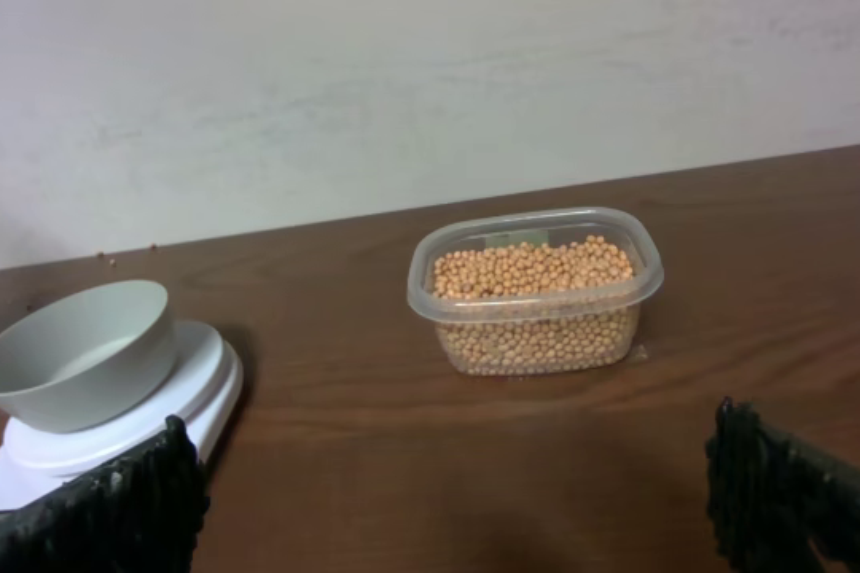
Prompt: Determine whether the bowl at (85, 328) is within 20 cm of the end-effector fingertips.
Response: no

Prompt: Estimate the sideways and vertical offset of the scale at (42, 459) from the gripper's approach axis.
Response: left by 24.2 cm / down by 15.2 cm

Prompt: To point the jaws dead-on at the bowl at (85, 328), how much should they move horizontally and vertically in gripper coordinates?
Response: left by 26.5 cm / down by 11.5 cm

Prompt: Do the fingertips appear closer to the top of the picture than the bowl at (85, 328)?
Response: no

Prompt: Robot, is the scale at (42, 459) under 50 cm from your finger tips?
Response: yes

